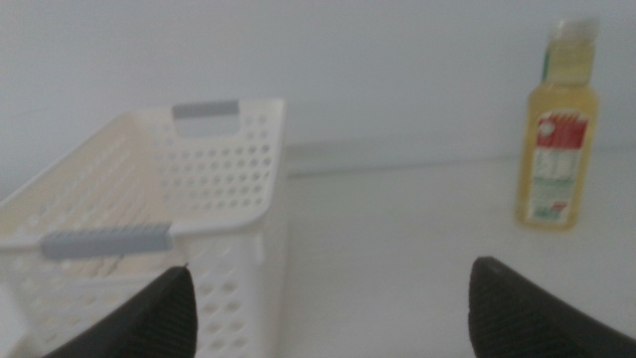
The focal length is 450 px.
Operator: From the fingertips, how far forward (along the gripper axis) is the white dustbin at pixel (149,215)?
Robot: 0.367 meters
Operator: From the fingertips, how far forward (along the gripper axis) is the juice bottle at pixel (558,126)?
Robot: 0.316 meters
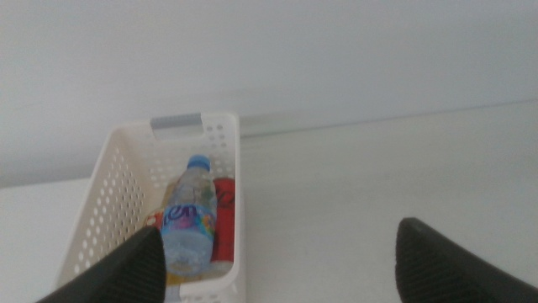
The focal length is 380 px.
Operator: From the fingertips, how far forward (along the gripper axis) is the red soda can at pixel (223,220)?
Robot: 0.326 meters
